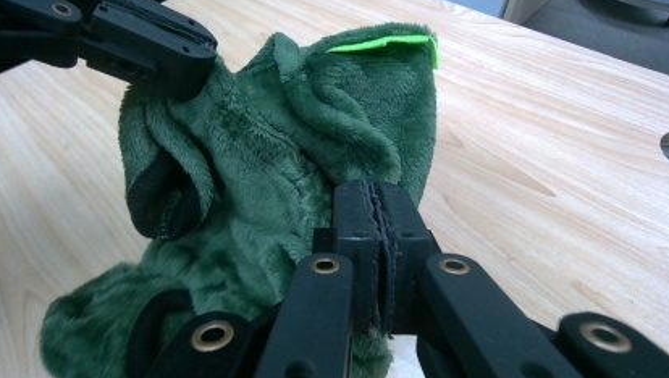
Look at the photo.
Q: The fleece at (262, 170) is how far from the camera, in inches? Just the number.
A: 5.3
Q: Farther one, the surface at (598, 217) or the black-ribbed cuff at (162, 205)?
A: surface at (598, 217)
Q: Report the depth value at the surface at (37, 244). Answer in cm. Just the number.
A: 24.0
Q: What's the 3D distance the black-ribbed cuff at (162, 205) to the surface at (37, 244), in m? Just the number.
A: 0.150
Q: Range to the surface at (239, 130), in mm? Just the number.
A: 130
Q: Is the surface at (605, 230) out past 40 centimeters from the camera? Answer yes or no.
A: No
